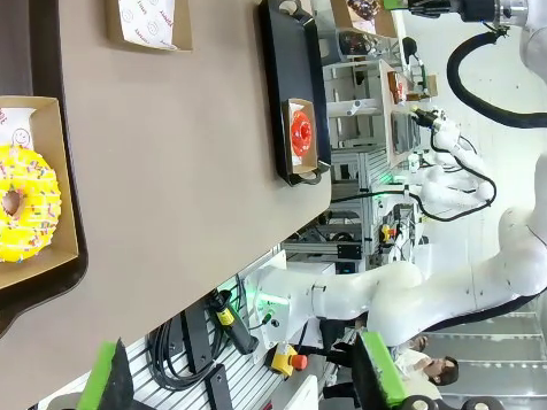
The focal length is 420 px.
Query: Which has the larger depth value, pixel (359,7) or pixel (233,294)?
Result: pixel (233,294)
Query: What's the range from the camera to pixel (352,159)?
Result: about 98.7 inches
Query: How far apart, point to point, are pixel (263,342) and pixel (352,159)?
Result: about 66.4 inches
Query: Along the viewing direction, how far away is pixel (380,154)?
Result: about 101.9 inches
Query: Pixel (380,188) and pixel (263,342): which one is nearer to the camera?
Result: pixel (263,342)
Query: Give the depth of pixel (169,203) relative to the camera.
Result: about 20.3 inches
Query: dist pixel (380,154) to pixel (169,203)?
Result: about 88.7 inches
